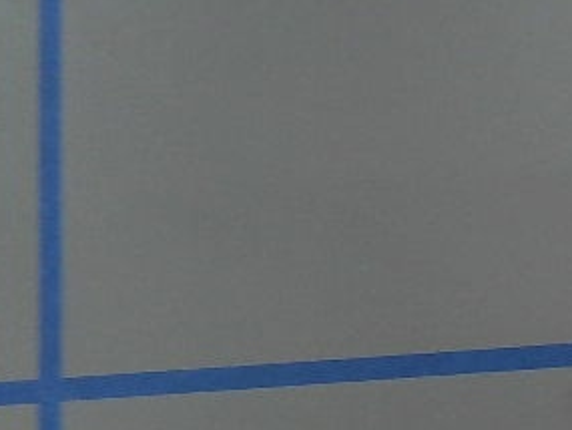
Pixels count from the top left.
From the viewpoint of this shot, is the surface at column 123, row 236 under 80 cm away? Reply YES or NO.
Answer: YES
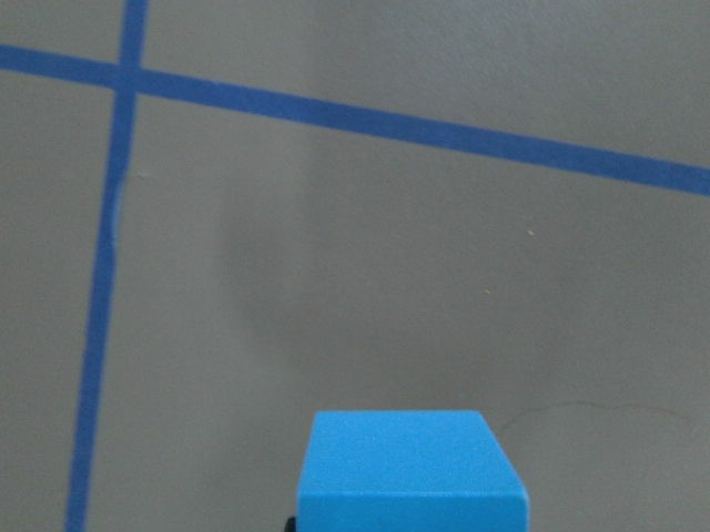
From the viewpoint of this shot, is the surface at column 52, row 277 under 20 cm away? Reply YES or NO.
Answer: NO
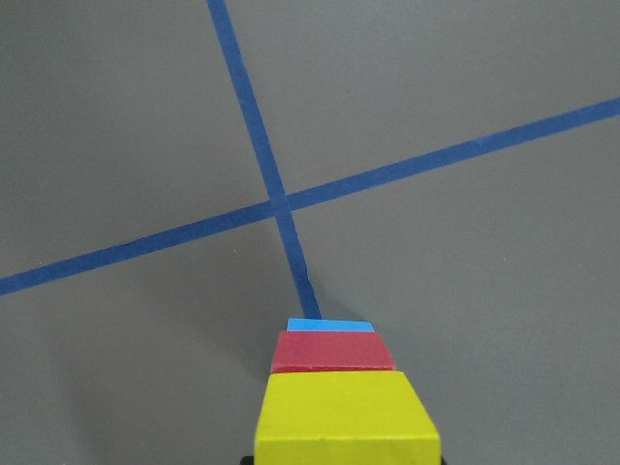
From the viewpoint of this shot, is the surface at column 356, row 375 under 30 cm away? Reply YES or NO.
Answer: YES
